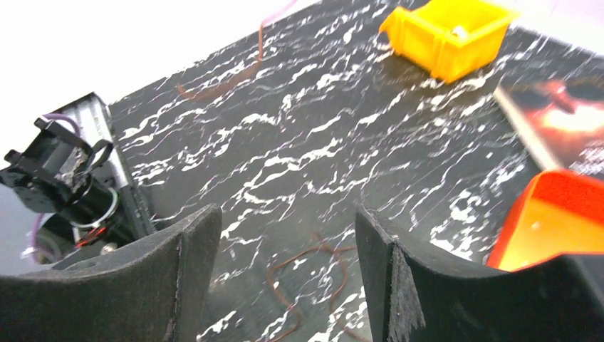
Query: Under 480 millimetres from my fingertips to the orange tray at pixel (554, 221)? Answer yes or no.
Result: Yes.
